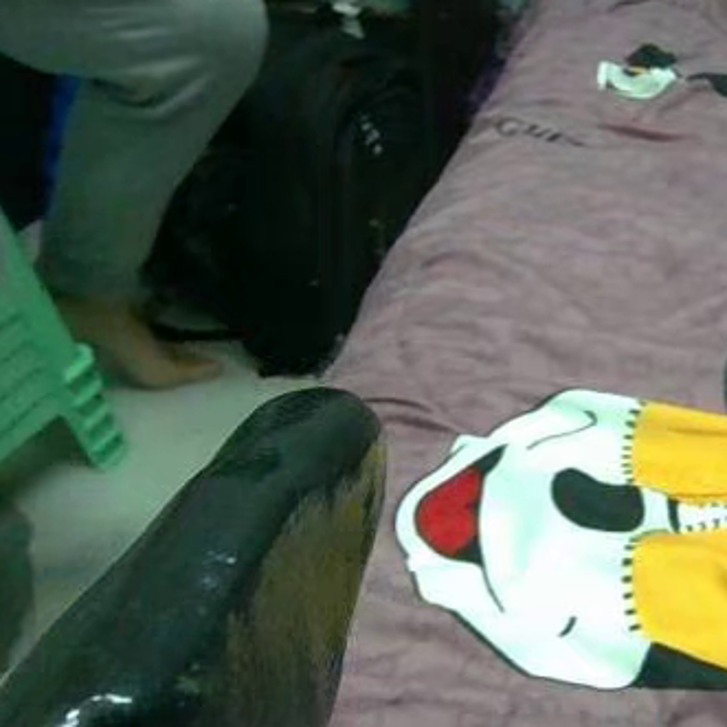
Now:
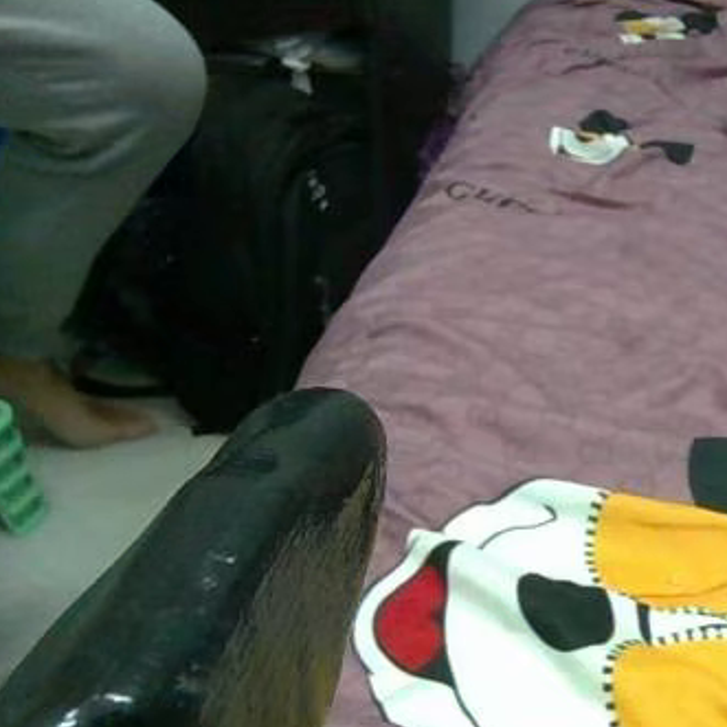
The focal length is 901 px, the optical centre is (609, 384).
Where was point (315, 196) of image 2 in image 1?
[368, 140]
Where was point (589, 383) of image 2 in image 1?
[635, 304]
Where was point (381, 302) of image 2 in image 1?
[434, 233]
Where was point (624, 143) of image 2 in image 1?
[672, 77]
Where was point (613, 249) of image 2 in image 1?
[660, 178]
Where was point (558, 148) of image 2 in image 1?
[606, 83]
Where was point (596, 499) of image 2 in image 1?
[634, 406]
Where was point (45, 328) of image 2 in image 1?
[122, 272]
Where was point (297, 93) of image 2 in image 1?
[349, 38]
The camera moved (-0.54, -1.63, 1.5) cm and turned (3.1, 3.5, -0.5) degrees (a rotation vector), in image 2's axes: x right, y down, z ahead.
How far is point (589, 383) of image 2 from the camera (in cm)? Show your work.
Match in image 1: (635, 304)
Lens distortion: small
Without the rotation = (635, 304) rotated by (-3.1, -3.5, 0.5) degrees = (580, 353)
Disparity in y = 353 - 383 = -30 px
Pixels from centre = 353 - 384 = -31 px
Depth = (focal length * move down - pixels from centre * move ahead) / disparity = (901 * (-1.63) - (-31) * 1.5) / (-30) = (-1468.63 - (-46.5)) / (-30) = -1422.13 / (-30) = 47.4 cm
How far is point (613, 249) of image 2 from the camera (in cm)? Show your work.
Match in image 1: (660, 178)
Lens distortion: small
Without the rotation = (660, 178) rotated by (-3.1, -3.5, 0.5) degrees = (606, 229)
Disparity in y = 229 - 249 = -20 px
Pixels from centre = 229 - 384 = -155 px
Depth = (focal length * move down - pixels from centre * move ahead) / disparity = (901 * (-1.63) - (-155) * 1.5) / (-20) = (-1468.63 - (-232.5)) / (-20) = -1236.13 / (-20) = 61.8 cm
